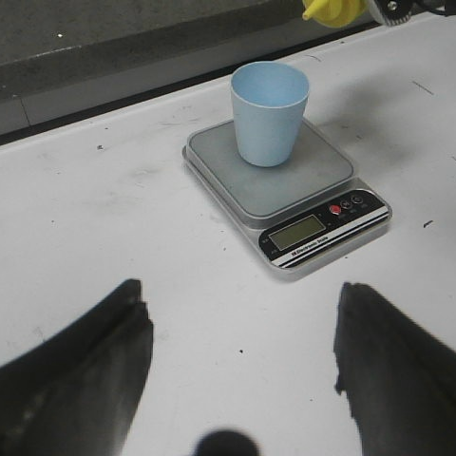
distance gripper fingertips→the cup?
A) 0.24 metres
B) 0.15 metres
C) 0.10 metres
D) 0.38 metres
-> D
How far the fingers are from the scale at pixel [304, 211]?
A) 0.23 metres
B) 0.52 metres
C) 0.35 metres
D) 0.78 metres
-> C
